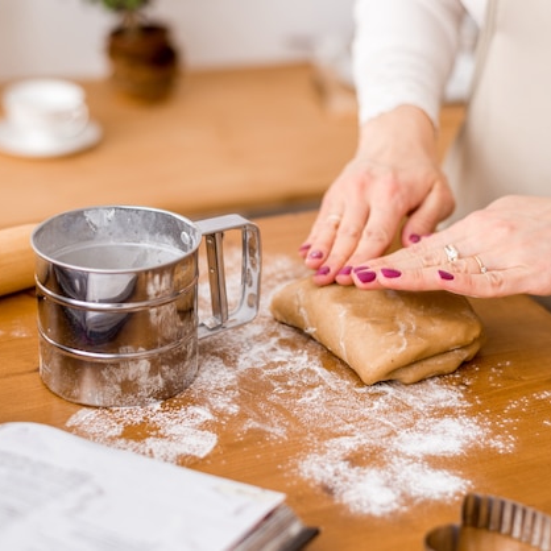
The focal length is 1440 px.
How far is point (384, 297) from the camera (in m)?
1.206
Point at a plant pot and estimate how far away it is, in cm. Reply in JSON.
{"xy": [143, 61], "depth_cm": 193.7}
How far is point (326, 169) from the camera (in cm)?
180.5
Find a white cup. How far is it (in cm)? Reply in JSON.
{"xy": [45, 108], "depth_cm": 178.9}
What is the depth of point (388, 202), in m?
1.291
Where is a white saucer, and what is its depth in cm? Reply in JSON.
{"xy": [40, 144], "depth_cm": 177.9}
